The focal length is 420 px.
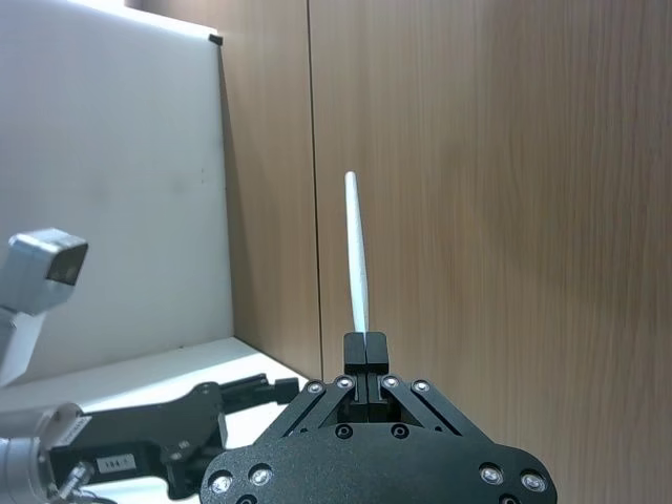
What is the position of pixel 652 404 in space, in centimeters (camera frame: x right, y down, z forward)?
(23.6, 11.3, 30.3)

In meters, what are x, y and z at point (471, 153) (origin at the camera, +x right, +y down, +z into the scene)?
(0.131, -0.094, 0.391)

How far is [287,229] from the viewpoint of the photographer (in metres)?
0.73

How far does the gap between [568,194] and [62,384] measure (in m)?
0.86

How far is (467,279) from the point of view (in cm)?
42.1

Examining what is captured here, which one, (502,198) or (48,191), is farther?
(48,191)

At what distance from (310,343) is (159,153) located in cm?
46.6

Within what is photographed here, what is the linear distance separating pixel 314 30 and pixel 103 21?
0.41m

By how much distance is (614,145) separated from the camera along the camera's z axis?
293mm

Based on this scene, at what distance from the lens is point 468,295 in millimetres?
424

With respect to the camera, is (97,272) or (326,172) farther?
(97,272)

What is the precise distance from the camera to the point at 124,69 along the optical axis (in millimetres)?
745

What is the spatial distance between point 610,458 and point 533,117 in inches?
11.35

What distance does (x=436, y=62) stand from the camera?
408mm

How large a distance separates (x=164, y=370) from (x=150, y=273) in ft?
0.62

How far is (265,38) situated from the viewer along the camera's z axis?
671mm

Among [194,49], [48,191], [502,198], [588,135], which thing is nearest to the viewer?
[588,135]

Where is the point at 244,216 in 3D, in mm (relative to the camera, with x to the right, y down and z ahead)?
(-188, -75, 867)

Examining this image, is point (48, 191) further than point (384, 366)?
Yes

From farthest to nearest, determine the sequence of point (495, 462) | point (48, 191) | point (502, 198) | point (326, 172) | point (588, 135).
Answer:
point (48, 191) > point (326, 172) > point (502, 198) > point (588, 135) > point (495, 462)

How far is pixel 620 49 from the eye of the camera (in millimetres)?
279

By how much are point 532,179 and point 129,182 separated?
702mm

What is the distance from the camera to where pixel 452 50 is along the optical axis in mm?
391
